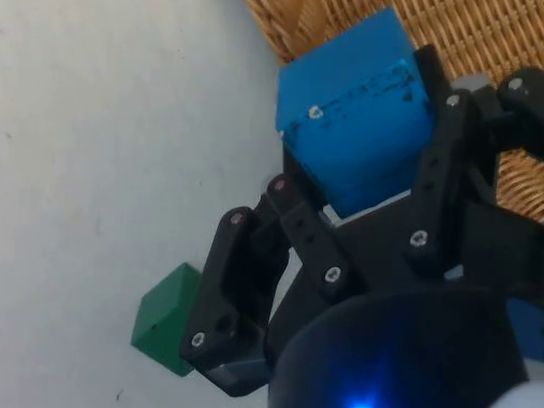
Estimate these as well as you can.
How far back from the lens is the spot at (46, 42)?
I'd estimate 15.6 in.
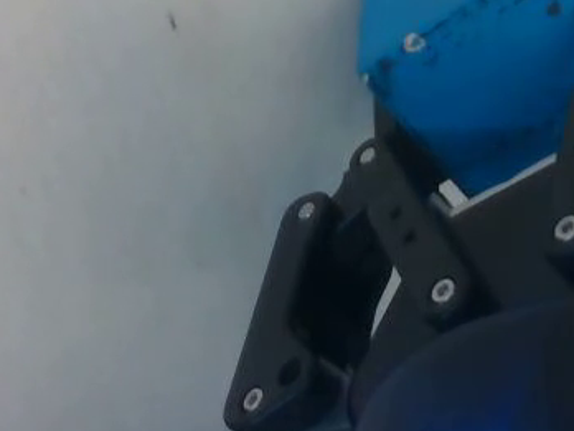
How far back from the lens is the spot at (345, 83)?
I'd estimate 11.8 in.
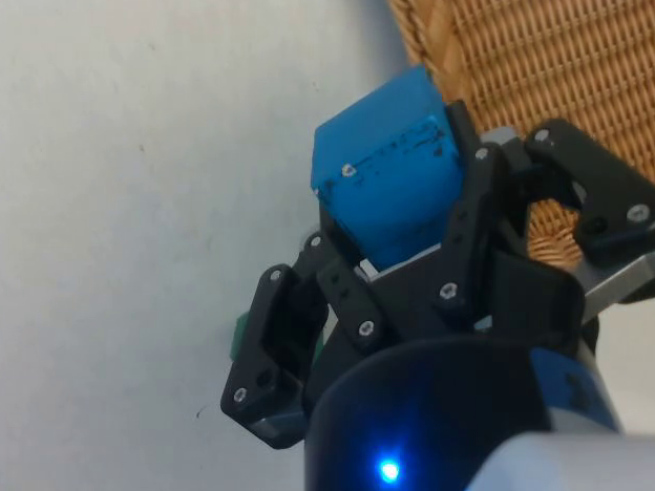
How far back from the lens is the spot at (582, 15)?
I'd estimate 15.1 in.
